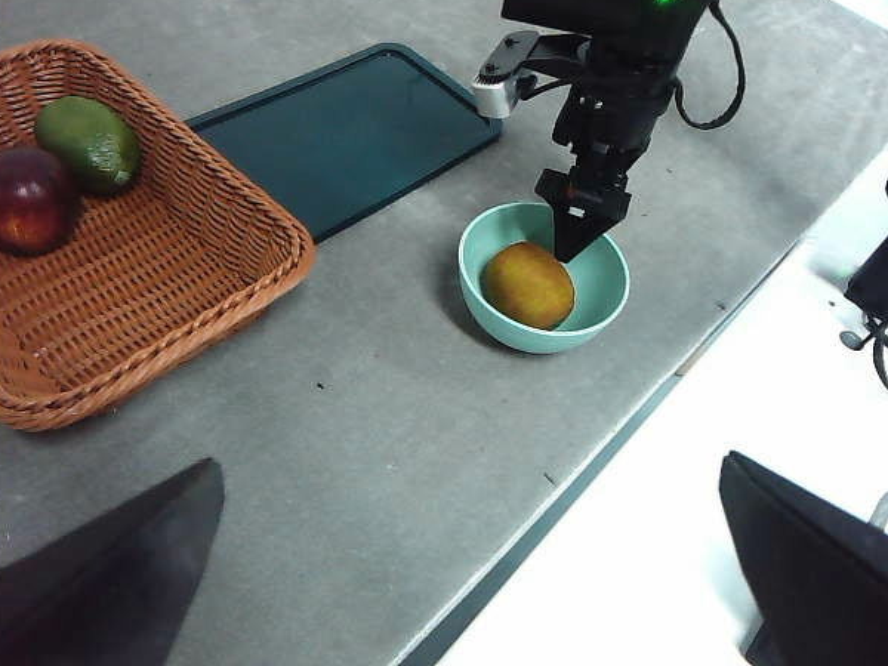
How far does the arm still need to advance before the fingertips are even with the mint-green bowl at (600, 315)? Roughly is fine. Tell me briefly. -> Around 33 cm to go.
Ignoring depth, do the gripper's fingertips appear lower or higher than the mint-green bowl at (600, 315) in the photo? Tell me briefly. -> The gripper's fingertips are lower in the photo.
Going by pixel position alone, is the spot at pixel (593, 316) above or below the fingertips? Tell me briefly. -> The spot at pixel (593, 316) appears above the fingertips in the photo.
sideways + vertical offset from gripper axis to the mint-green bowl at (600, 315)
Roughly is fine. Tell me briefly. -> Go 9 cm to the right and 9 cm down.
